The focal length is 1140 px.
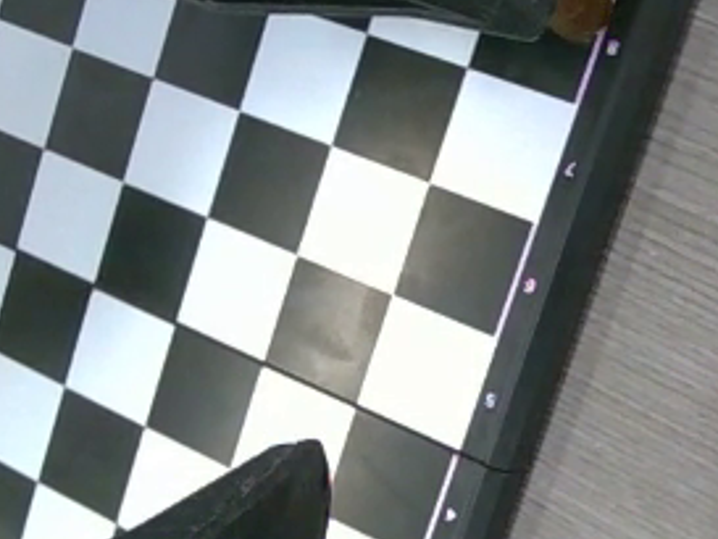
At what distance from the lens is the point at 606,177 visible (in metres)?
0.287

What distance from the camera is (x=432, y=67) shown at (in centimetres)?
30.9

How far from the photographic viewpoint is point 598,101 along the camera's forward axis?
28.5 centimetres

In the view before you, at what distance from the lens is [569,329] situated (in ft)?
0.971

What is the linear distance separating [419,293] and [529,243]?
3.4cm

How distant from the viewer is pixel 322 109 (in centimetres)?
32.5

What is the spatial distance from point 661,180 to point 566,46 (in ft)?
0.138

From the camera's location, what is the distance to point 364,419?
31.6cm

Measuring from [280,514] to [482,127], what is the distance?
0.182 m

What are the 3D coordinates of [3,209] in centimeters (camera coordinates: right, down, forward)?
(-10.6, -1.8, 38.3)

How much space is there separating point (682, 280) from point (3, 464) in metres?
0.221

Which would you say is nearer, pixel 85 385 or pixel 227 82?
pixel 227 82

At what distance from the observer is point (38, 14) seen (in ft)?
1.237

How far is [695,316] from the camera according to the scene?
0.938 feet

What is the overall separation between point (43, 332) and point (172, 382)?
0.050 meters

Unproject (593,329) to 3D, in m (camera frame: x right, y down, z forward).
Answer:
(0.063, 0.016, 0.300)

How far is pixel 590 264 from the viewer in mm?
294

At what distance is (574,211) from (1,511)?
209 millimetres

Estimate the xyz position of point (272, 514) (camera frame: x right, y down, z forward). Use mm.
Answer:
(-9, 28, 133)

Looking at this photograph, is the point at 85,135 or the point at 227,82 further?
the point at 85,135
